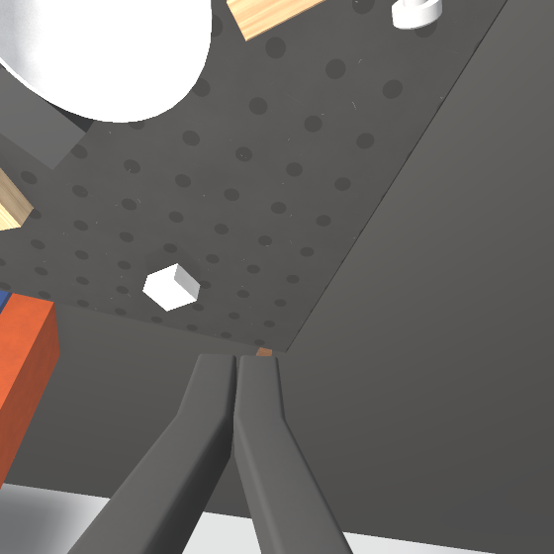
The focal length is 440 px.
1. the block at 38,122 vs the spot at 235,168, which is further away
The spot at 235,168
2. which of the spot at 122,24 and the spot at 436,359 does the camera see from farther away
The spot at 436,359
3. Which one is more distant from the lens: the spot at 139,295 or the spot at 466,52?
The spot at 139,295
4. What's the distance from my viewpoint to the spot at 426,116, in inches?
~13.9 inches
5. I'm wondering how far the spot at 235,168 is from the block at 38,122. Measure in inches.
~6.2 inches
